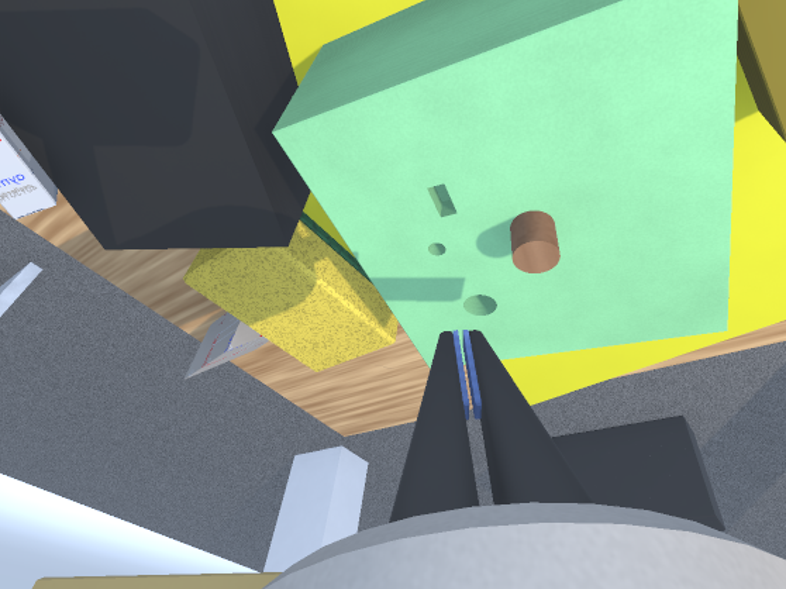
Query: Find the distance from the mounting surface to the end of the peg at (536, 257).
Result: about 1.4 cm
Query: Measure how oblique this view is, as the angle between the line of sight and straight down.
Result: about 50 deg
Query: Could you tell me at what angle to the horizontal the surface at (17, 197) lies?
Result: about 34 deg
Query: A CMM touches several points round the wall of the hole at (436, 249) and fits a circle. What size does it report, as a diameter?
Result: about 0.6 cm
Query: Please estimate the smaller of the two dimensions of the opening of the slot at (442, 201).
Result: about 0.6 cm
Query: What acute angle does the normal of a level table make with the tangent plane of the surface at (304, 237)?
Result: about 1 deg
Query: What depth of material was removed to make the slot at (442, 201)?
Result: about 0.8 cm
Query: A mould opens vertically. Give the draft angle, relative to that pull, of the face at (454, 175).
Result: about 90 deg
